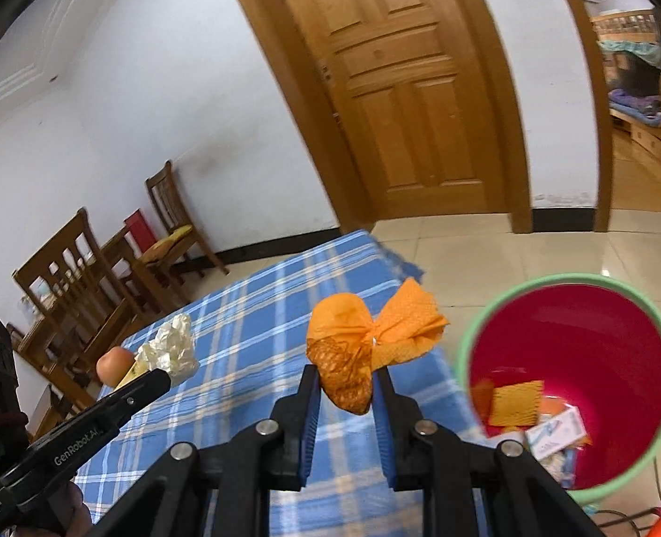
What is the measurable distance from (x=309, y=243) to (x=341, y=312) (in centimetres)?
158.5

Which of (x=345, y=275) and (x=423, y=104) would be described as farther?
(x=423, y=104)

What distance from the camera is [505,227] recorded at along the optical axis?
1.208 metres

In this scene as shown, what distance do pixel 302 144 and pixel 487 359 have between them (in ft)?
4.250

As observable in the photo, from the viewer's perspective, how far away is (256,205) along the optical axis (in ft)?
5.473

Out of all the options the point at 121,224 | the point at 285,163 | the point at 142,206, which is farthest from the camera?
the point at 121,224

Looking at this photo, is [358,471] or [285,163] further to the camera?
[285,163]

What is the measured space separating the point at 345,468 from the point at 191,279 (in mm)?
2364

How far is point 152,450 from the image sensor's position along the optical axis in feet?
0.773

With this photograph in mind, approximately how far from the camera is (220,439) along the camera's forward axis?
0.744 feet

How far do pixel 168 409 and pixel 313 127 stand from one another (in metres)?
1.266

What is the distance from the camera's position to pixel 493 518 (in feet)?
0.138

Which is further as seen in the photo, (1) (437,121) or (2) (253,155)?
(2) (253,155)

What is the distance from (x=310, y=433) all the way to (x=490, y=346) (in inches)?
10.32

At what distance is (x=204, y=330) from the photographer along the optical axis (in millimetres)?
398

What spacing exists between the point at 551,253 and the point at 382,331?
4.075ft

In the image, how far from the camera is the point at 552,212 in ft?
3.273

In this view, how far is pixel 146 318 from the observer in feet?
3.619

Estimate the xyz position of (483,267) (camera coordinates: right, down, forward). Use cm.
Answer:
(62.6, -1.6, 106.4)

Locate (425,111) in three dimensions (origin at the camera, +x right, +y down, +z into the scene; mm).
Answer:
(442, -776, 1194)

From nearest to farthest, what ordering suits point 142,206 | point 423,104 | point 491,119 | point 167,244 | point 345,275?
point 345,275 → point 491,119 → point 423,104 → point 167,244 → point 142,206

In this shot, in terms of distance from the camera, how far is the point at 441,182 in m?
1.394

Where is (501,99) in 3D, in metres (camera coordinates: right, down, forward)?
(0.640, -0.681, 0.828)
